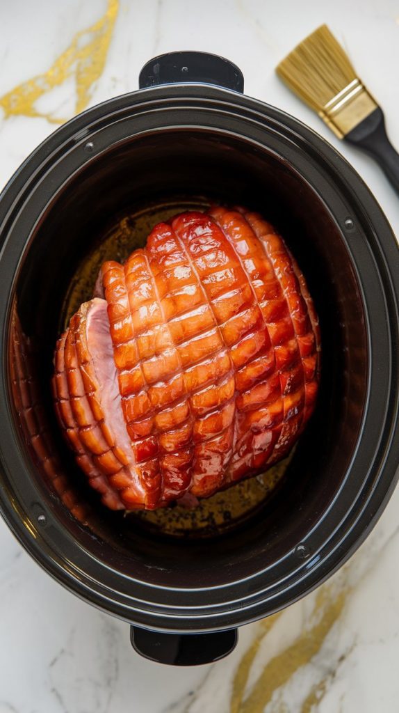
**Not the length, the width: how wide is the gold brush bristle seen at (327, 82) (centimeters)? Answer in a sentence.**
The real-world width of the gold brush bristle seen at (327, 82) is close to 4.0 cm.

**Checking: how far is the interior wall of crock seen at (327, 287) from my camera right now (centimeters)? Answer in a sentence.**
The range from the camera to the interior wall of crock seen at (327, 287) is 61.6 cm.

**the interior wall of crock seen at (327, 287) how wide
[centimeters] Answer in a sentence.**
Measured across, the interior wall of crock seen at (327, 287) comes to 22.3 cm.

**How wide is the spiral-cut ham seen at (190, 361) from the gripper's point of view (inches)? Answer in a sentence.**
The true width of the spiral-cut ham seen at (190, 361) is 6.0 in.

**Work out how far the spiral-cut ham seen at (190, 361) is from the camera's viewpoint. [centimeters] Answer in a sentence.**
In camera coordinates, the spiral-cut ham seen at (190, 361) has a depth of 57.8 cm.

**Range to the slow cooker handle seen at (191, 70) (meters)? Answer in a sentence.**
The camera is separated from the slow cooker handle seen at (191, 70) by 0.577 m.

